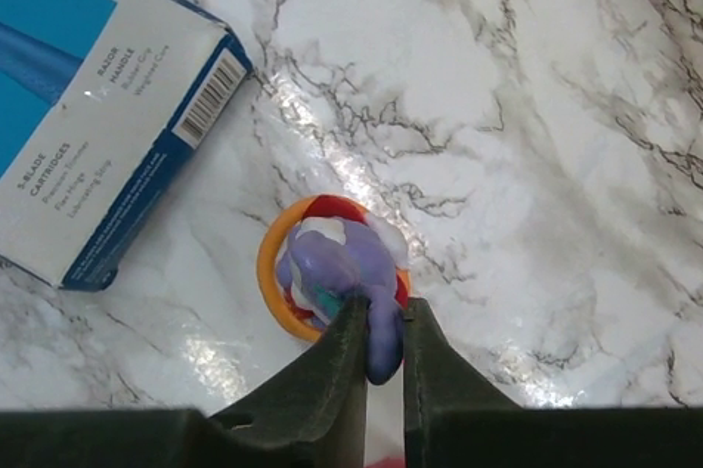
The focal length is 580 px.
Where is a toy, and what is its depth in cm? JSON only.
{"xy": [327, 251], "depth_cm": 15.7}
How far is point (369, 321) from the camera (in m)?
0.142
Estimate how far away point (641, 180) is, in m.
0.250
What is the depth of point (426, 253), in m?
0.241
